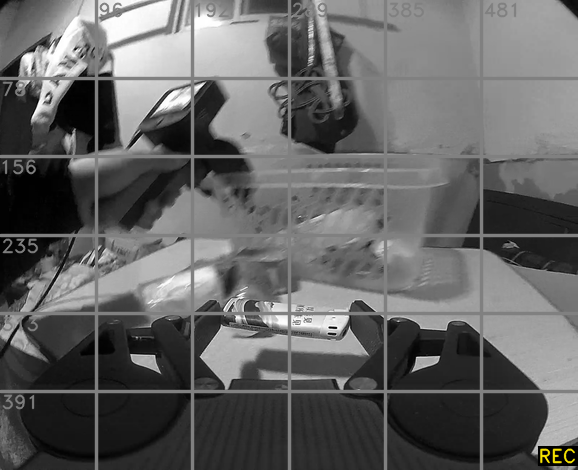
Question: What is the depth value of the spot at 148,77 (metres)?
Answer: Roughly 1.004 m.

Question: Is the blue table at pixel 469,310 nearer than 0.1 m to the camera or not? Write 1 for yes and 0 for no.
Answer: 0

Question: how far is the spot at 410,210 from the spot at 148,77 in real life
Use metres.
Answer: Roughly 1.347 m.

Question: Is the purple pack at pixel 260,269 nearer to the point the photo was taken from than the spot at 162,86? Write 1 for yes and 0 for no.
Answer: 1

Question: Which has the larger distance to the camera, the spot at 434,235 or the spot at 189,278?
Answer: The spot at 434,235.

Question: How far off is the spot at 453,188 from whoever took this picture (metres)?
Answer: Roughly 1.125 m.

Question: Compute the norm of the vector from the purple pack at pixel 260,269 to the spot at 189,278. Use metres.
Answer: Roughly 0.071 m.

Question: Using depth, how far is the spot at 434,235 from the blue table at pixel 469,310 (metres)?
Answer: Roughly 1.122 m.

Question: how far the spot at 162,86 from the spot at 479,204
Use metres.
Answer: Roughly 1.650 m.

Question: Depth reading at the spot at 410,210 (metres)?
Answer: Roughly 0.246 m.

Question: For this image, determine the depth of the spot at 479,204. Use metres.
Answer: Roughly 1.093 m.

